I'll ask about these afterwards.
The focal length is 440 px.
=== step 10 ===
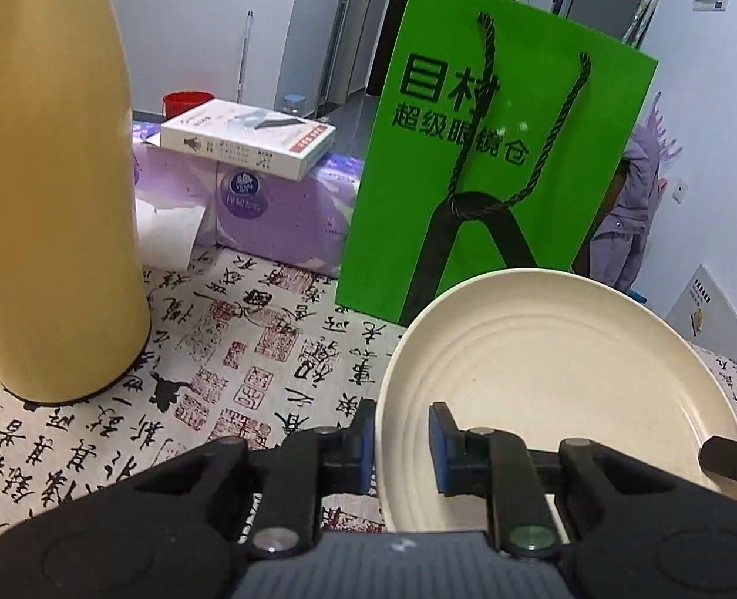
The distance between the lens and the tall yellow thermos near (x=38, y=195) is 0.16 m.
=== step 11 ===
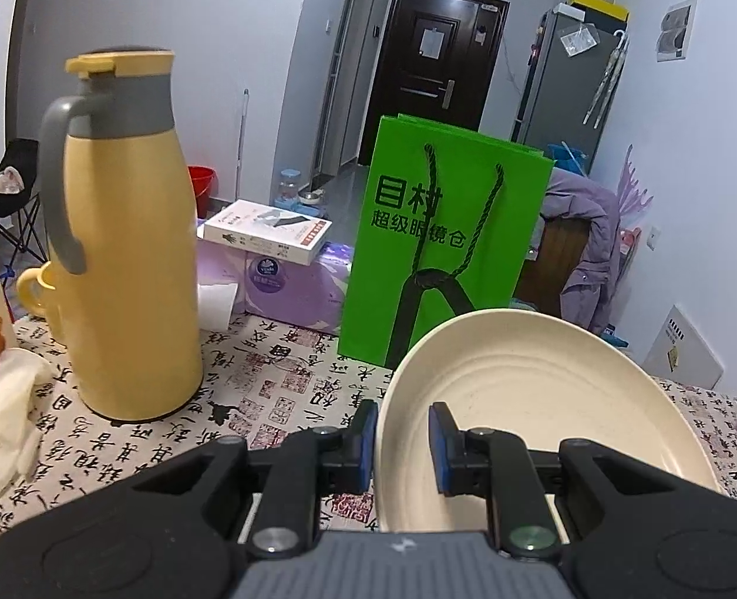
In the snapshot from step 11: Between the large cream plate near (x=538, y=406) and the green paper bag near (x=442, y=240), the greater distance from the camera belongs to the green paper bag.
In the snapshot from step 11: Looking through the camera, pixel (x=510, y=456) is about 0.09 m away.
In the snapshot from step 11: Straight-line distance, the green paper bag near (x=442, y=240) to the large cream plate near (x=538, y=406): 0.25 m.
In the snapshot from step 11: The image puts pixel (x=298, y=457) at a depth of 0.09 m.
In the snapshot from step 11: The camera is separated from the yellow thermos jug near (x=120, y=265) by 0.29 m.
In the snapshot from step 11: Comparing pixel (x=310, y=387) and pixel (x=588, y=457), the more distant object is pixel (x=310, y=387).
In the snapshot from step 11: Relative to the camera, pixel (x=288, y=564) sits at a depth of 0.05 m.
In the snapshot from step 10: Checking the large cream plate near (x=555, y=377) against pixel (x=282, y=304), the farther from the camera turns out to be pixel (x=282, y=304).
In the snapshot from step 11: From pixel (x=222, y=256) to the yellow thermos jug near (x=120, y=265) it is 0.21 m.
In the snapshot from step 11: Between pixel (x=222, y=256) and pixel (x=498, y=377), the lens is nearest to pixel (x=498, y=377).
